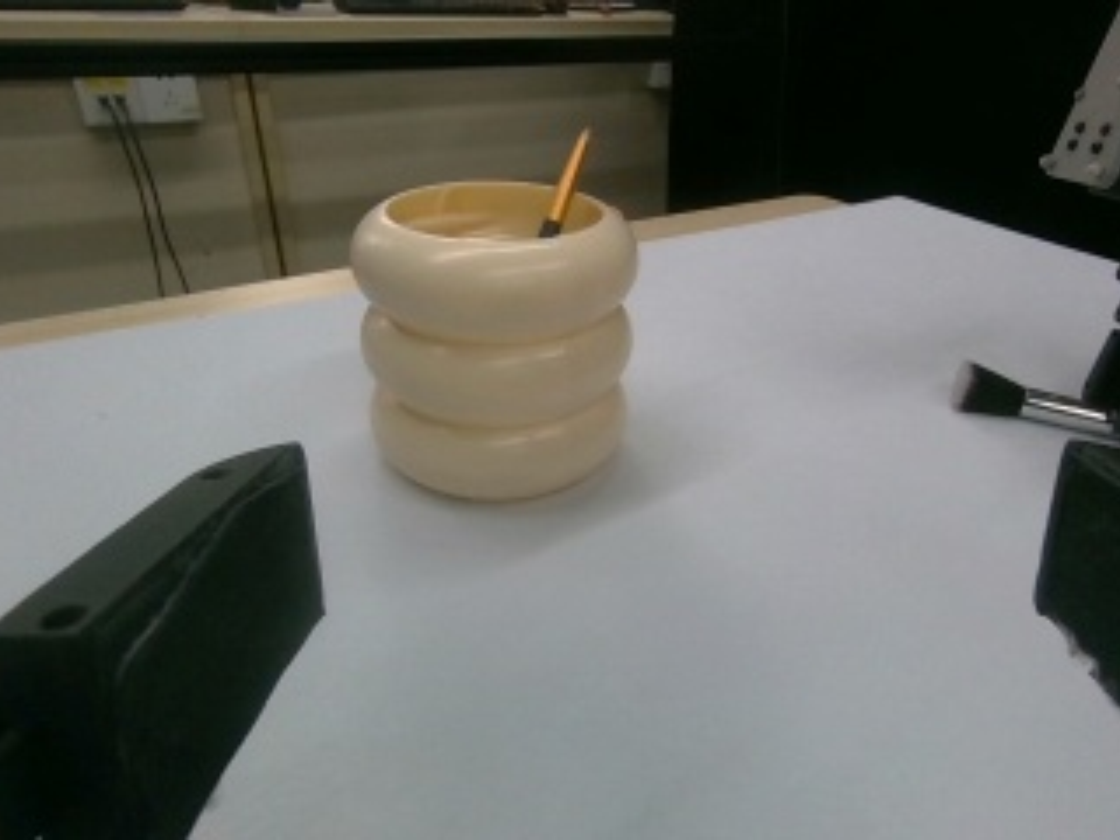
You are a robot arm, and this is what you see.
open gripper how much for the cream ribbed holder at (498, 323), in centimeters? Around 9.5cm.
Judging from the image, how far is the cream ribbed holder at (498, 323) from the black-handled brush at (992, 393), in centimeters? Around 24.3cm.
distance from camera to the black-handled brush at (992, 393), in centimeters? Around 35.2cm.
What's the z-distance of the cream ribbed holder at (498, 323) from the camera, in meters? Around 0.244m.
